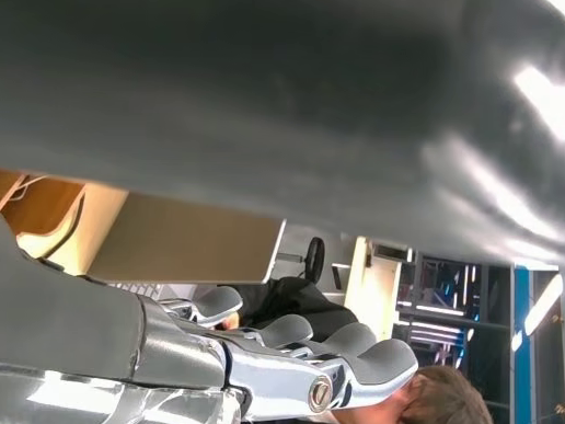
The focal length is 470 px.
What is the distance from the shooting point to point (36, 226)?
0.306m

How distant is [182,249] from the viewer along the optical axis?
0.474 meters

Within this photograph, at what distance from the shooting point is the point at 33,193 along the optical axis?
0.307 meters

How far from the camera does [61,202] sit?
0.305 m

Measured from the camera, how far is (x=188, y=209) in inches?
19.81

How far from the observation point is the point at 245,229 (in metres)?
0.443

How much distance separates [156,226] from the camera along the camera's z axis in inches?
20.24

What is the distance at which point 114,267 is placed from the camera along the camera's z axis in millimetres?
503
